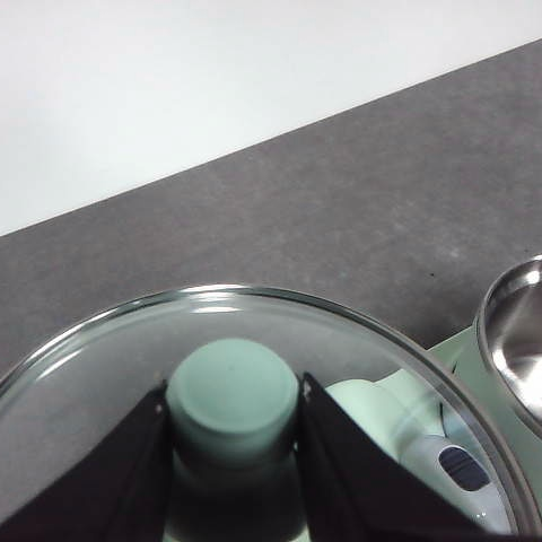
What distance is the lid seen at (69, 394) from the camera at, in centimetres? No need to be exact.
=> 16 centimetres.
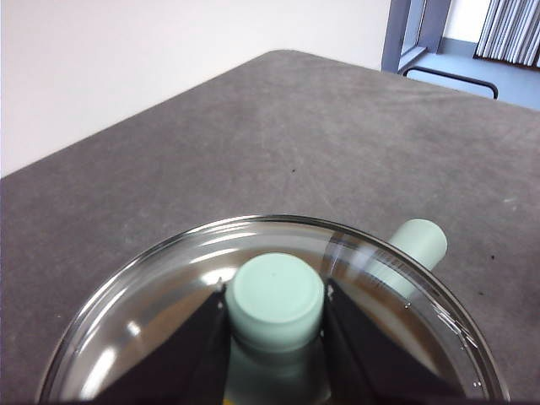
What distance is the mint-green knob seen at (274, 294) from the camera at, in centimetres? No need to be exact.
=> 10 centimetres.
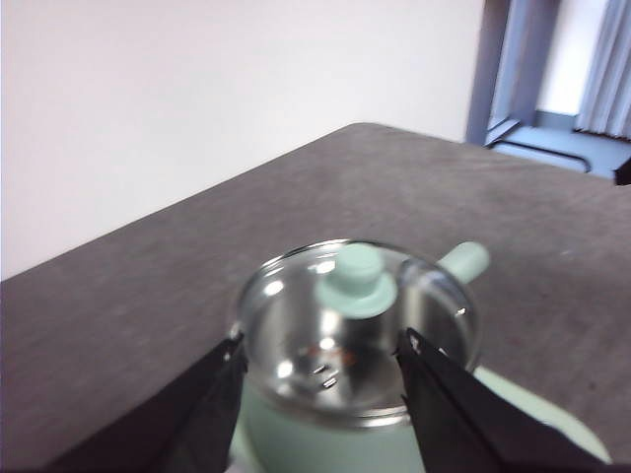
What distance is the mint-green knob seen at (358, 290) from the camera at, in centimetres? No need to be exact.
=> 27 centimetres.
